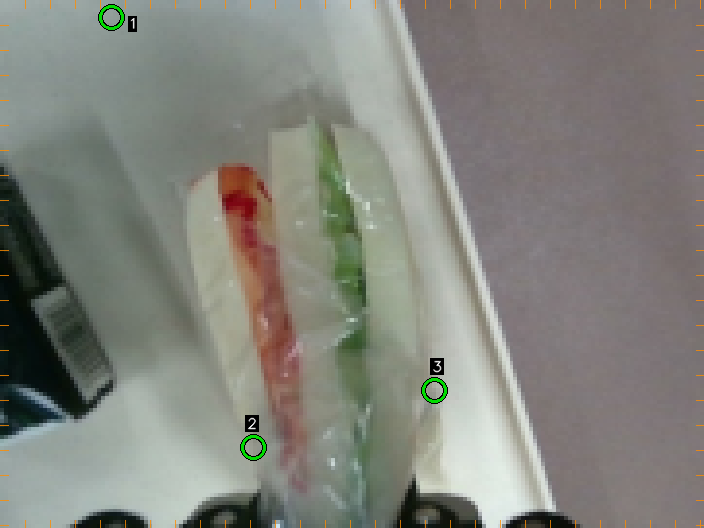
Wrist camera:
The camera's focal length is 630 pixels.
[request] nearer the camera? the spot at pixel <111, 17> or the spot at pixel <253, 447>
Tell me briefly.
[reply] I'd say the spot at pixel <253, 447>.
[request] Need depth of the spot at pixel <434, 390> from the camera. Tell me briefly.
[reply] It's roughly 7.7 inches from the lens.
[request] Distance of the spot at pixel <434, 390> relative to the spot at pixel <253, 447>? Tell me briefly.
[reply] The distance is about 2.8 inches.
